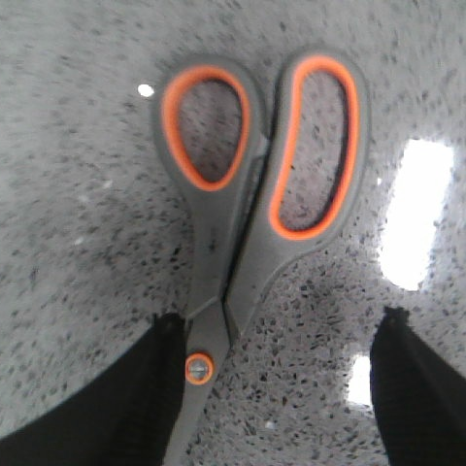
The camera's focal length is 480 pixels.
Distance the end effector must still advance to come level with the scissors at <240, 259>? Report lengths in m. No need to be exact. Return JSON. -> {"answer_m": 0.06}
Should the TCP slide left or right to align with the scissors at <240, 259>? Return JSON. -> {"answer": "left"}
